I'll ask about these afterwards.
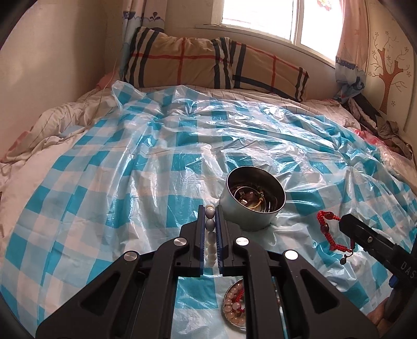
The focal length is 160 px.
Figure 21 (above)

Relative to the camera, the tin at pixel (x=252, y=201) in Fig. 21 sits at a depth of 9.9 inches.
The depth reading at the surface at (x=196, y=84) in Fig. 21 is 31.1 inches.
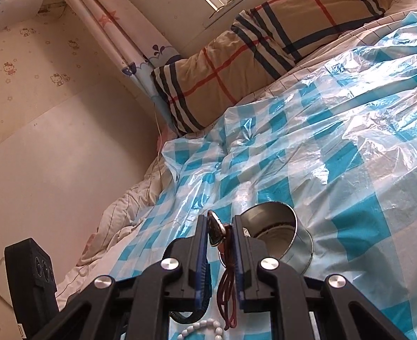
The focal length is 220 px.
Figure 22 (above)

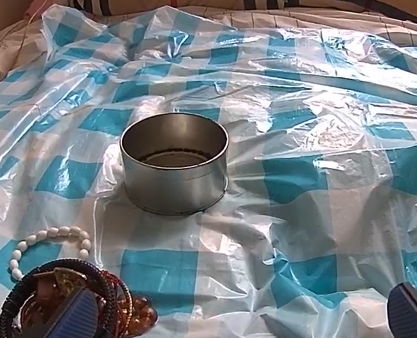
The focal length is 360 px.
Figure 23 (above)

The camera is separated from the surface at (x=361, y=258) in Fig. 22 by 5.6 inches.
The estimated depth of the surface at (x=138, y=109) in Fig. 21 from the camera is 21.4 inches.
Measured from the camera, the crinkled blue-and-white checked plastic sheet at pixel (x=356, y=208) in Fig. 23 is 10.0 inches away.
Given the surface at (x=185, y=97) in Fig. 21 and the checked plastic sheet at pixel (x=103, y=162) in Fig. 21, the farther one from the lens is the surface at (x=185, y=97) in Fig. 21.
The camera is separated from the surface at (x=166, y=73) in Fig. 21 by 29.0 inches.
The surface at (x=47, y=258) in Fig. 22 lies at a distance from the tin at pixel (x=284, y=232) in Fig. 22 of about 10.9 inches.
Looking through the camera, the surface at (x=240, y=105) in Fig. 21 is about 26.8 inches away.
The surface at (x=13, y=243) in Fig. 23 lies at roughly 10.6 inches from the camera.
